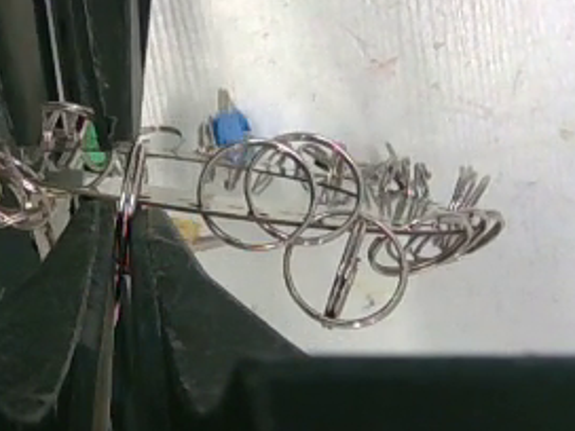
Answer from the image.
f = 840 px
| point-to-point distance the blue key at <225, 125>–pixel <182, 146> (mm) | 23 |
| dist pixel <170, 129> to the green key at <89, 144> (mm) | 227 |
| pixel <214, 17> depth (mm) | 362 |
| the blue key at <225, 125>/the green key at <89, 144> farther from lens | blue key |
| depth order pixel <203, 307> vs pixel <170, 129> - farther | pixel <170, 129> |
| depth offset pixel <182, 146> relative to pixel <20, 68> (mm) | 241 |
